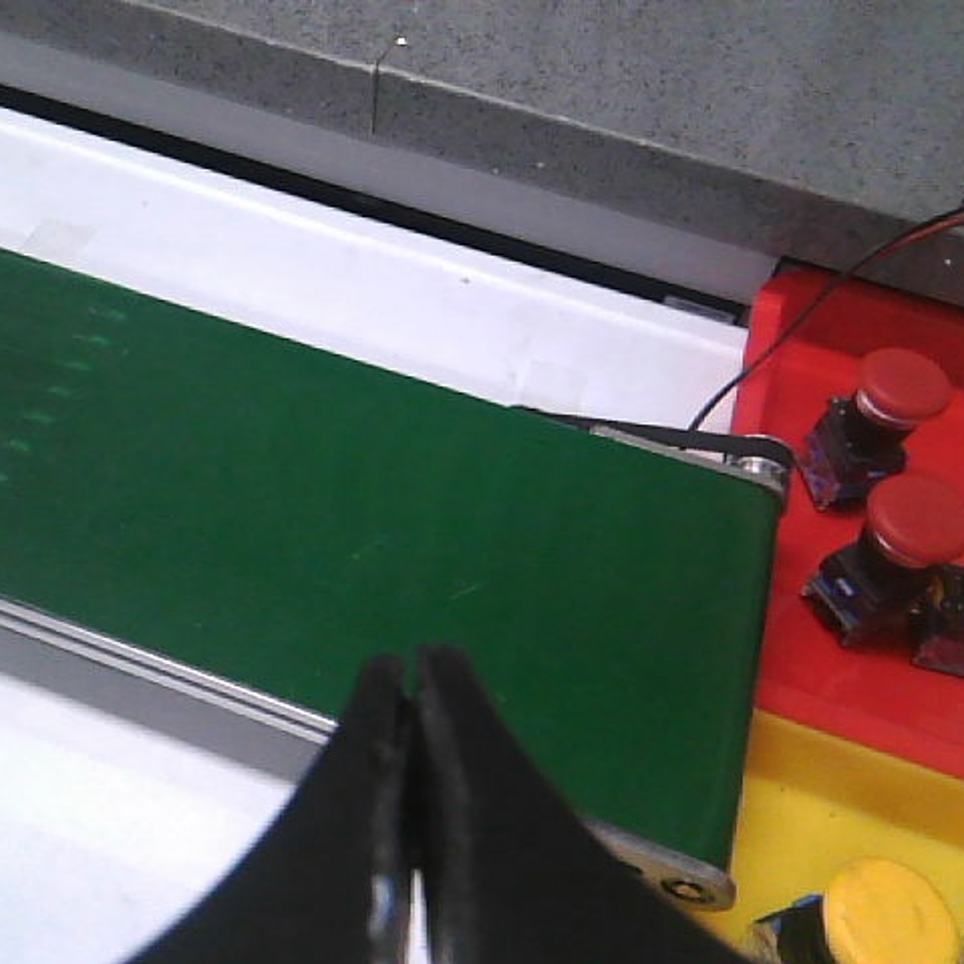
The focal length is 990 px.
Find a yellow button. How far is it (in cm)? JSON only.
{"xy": [886, 916], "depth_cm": 28.3}
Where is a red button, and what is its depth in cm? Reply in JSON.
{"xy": [918, 518], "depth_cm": 36.8}
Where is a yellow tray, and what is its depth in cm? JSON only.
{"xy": [828, 804], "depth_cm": 37.6}
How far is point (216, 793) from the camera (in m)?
0.366
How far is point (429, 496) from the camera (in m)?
0.369
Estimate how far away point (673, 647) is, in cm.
33.8
